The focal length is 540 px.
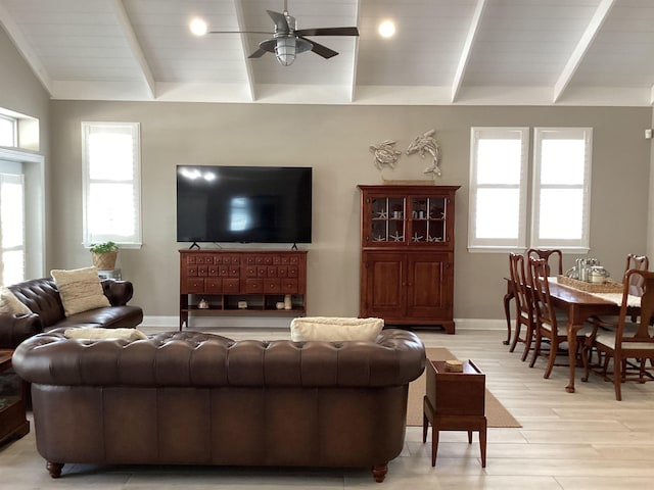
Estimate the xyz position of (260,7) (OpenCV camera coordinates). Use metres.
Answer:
(-0.72, -2.57, 5.82)

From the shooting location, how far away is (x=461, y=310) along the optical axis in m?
7.29

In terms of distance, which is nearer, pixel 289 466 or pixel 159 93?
pixel 289 466

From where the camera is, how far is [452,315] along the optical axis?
6934 millimetres

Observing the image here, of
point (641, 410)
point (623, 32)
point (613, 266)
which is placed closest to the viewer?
point (641, 410)

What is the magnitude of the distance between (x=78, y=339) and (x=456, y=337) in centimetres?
485

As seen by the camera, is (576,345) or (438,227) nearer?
(576,345)

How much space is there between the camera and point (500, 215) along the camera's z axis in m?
7.23

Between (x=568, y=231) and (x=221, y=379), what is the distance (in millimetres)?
5855

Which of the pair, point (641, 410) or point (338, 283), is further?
point (338, 283)

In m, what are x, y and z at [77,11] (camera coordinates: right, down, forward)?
(-2.75, -2.57, 5.91)

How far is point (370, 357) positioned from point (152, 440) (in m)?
1.30

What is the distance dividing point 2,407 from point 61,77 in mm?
4889

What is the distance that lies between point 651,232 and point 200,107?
620cm

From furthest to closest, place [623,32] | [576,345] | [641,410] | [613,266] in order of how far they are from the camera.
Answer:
[613,266], [623,32], [576,345], [641,410]

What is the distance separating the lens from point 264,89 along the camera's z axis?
7.07 metres

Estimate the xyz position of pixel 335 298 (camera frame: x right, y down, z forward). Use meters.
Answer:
(0.12, 0.72, 7.25)

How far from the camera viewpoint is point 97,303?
5.71m

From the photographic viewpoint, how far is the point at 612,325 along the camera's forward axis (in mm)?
4824

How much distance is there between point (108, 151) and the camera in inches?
282

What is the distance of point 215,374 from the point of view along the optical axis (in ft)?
9.50

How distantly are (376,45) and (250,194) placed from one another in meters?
2.39

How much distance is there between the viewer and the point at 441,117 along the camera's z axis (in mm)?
7168
